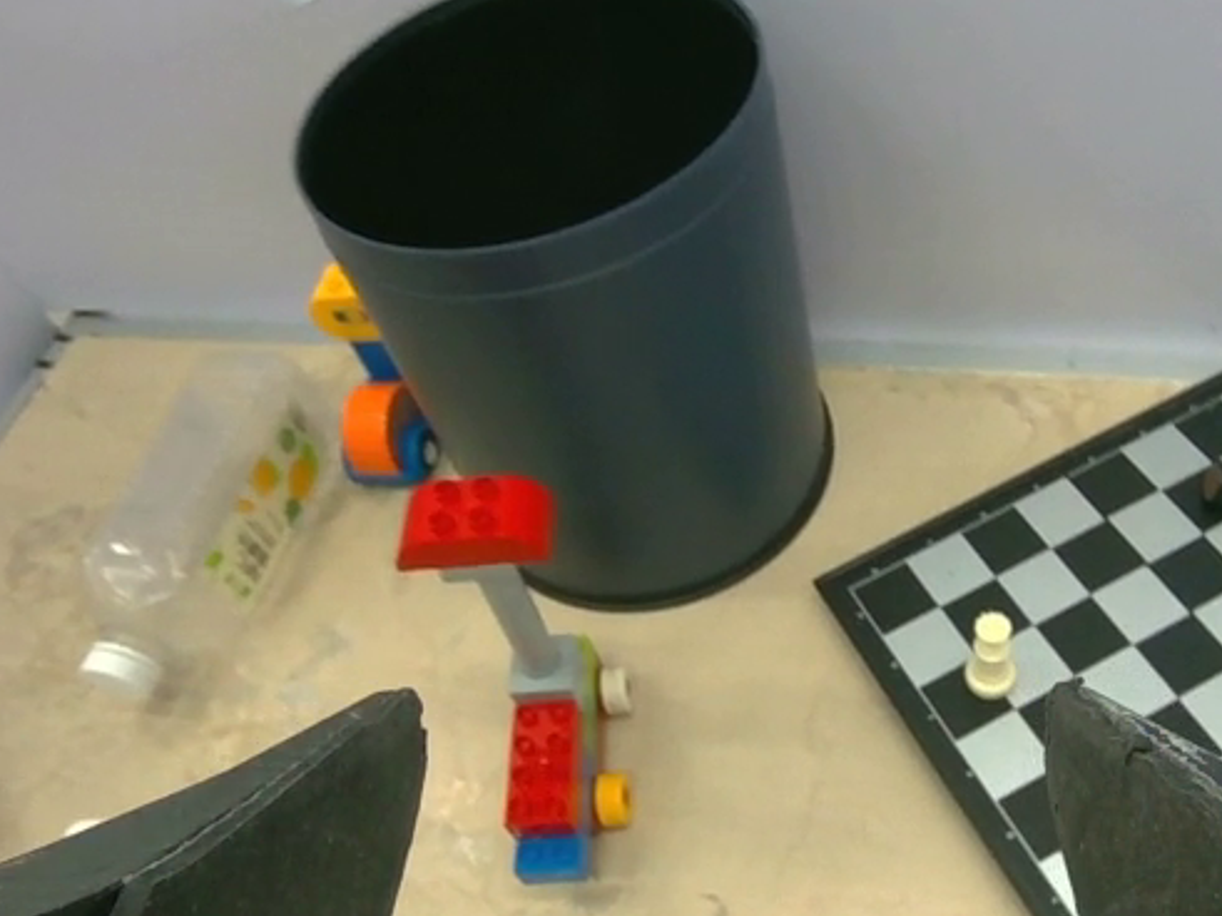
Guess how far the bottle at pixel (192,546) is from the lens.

The depth is 62.9 cm.

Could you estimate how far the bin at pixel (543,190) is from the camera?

It's about 62.4 cm away.

